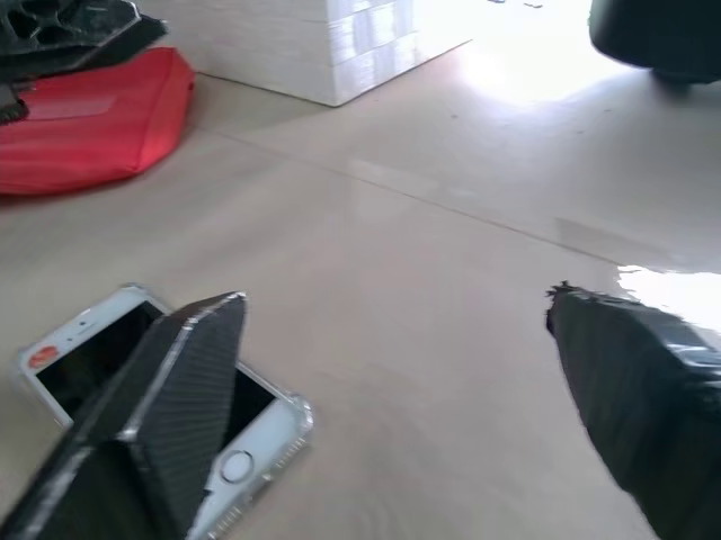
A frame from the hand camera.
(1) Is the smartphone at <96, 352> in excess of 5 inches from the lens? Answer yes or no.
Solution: yes
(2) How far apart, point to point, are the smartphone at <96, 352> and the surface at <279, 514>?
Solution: around 4.2 inches
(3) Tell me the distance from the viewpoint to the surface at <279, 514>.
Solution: around 5.2 inches
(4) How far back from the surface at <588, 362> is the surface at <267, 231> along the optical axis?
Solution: around 6.1 inches
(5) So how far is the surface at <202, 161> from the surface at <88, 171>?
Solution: around 2.8 inches
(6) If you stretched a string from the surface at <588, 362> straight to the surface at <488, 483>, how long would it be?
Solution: around 2.4 inches
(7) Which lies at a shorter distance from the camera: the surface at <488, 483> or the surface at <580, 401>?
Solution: the surface at <580, 401>
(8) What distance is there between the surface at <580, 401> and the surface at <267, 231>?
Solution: around 7.3 inches
